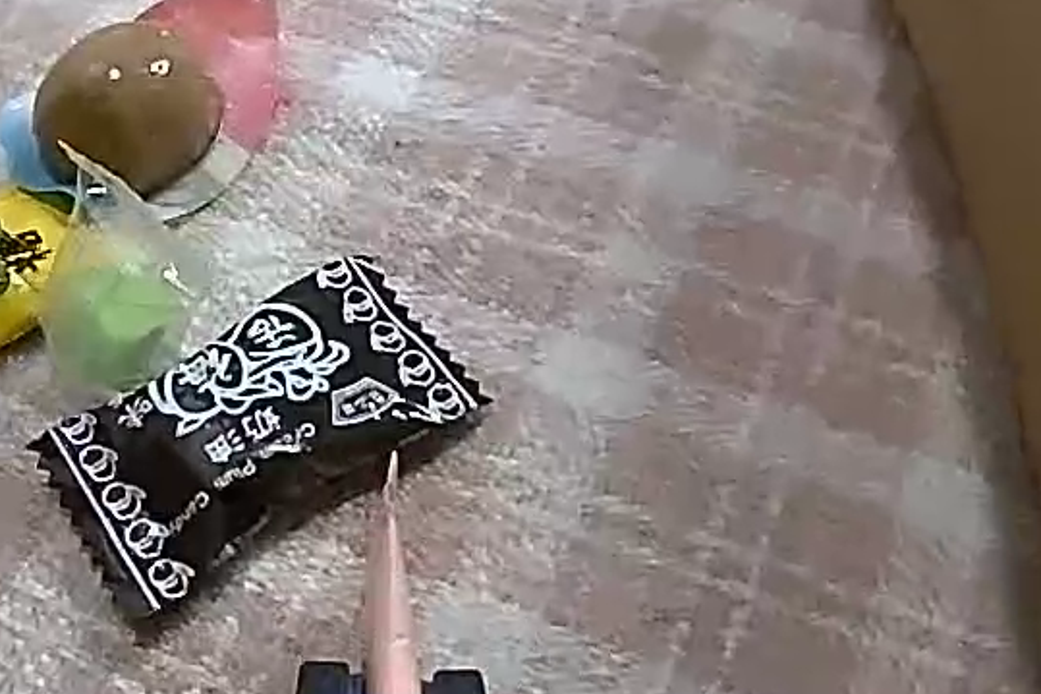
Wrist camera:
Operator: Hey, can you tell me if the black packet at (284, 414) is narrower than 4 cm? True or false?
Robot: True
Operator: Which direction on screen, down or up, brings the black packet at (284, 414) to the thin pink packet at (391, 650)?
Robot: Down
